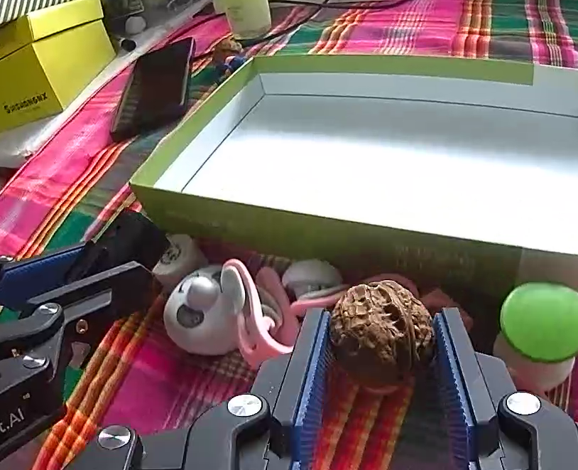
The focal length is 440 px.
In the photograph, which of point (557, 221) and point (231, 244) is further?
point (231, 244)

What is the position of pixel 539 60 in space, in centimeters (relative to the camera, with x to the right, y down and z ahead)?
(19.1, -13.8, 28.1)

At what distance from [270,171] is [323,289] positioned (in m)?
0.109

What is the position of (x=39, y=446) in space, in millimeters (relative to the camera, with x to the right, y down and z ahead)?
(-136, 108, 182)

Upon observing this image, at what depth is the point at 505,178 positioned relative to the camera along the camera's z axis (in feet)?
0.694

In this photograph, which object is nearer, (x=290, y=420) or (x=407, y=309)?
(x=290, y=420)

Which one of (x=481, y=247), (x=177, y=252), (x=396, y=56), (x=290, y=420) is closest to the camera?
(x=290, y=420)

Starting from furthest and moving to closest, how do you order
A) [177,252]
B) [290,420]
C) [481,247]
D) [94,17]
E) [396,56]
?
[94,17] > [396,56] > [177,252] > [481,247] > [290,420]

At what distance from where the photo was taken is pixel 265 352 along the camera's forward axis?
0.539 ft

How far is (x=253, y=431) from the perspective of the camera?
7.8 cm

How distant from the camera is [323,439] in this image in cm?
15.4

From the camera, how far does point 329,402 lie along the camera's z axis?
0.163m

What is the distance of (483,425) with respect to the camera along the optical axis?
69 mm

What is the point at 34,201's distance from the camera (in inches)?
13.44

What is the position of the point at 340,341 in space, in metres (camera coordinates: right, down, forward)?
(0.013, 0.028, 0.114)

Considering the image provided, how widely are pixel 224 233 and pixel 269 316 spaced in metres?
0.063

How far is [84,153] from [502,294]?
36.0cm

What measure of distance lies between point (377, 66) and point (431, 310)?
0.183 metres

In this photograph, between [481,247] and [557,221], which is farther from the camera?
[557,221]

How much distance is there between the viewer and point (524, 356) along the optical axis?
12.4 centimetres

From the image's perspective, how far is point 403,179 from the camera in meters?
0.231

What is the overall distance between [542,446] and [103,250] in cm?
16.9

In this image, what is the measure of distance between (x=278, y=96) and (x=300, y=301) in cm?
20.5
